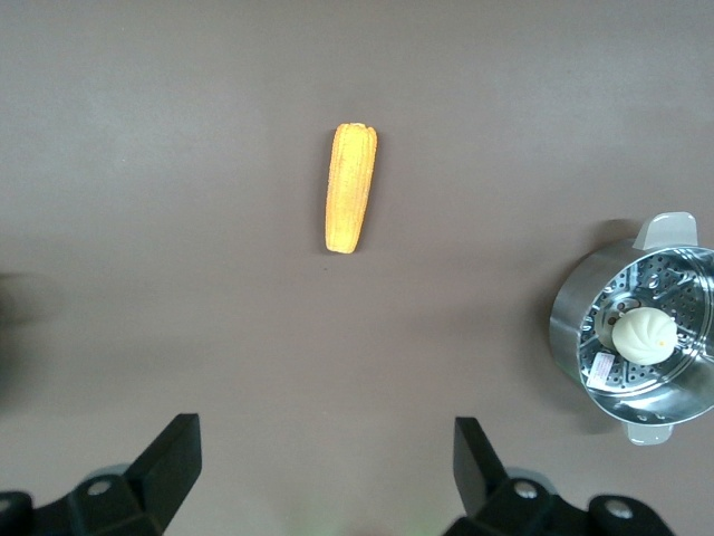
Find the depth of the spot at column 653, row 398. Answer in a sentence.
The camera is 606 mm from the spot at column 653, row 398.
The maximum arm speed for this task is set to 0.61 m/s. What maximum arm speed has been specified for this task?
0.61 m/s
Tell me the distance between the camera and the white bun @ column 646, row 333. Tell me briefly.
About 565 mm from the camera.
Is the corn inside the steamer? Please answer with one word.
No
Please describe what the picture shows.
A yellow corn cob lies on a plain grey surface, with a metal steamer holding a white bun to the right and two black gripper fingers at the bottom edge.
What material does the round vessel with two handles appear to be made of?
Its body appears to be made of shiny metal.
